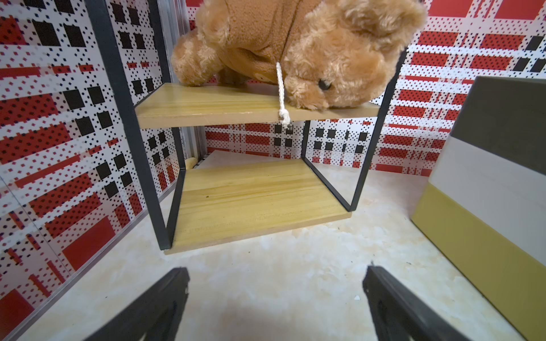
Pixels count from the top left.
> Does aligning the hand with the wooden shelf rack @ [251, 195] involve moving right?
no
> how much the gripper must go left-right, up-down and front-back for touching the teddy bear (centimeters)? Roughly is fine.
right: 3, up: 10 and forward: 15
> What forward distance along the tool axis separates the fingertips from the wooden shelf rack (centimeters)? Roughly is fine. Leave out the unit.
23
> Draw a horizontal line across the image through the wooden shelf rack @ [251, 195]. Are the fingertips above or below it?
below
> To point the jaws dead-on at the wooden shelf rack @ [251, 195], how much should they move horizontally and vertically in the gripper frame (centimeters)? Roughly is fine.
left: 4 and down: 11
